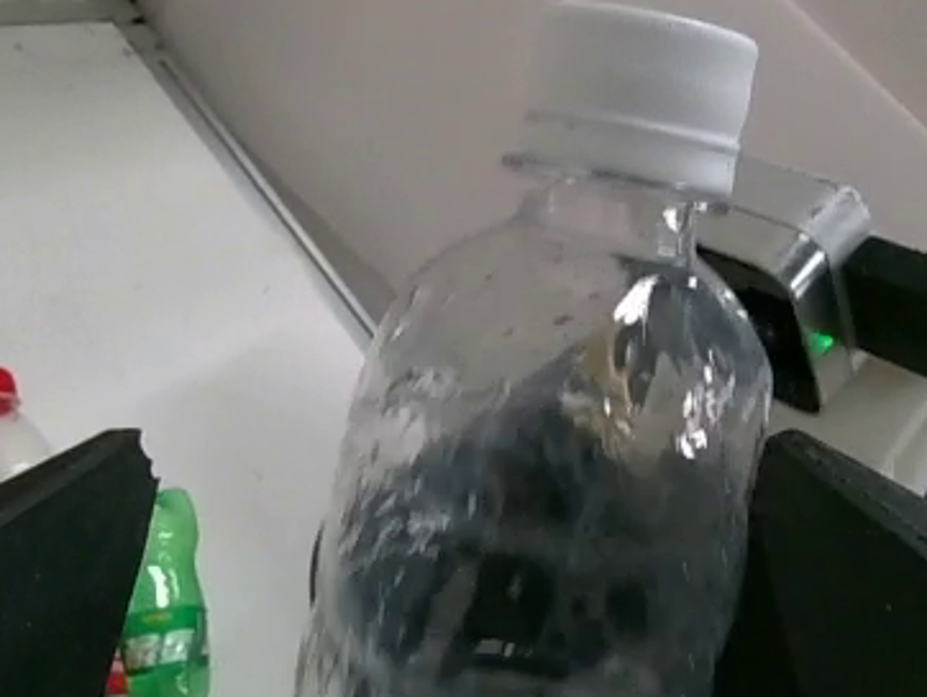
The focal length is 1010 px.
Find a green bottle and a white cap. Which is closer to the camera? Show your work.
Green bottle: pixel (165, 631), depth ≈ 50.6 cm
White cap: pixel (638, 93), depth ≈ 13.0 cm
Compare the depths: 13.0 < 50.6
Answer: white cap
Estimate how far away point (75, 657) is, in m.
0.12
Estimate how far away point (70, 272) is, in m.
0.66
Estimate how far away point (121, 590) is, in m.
0.14
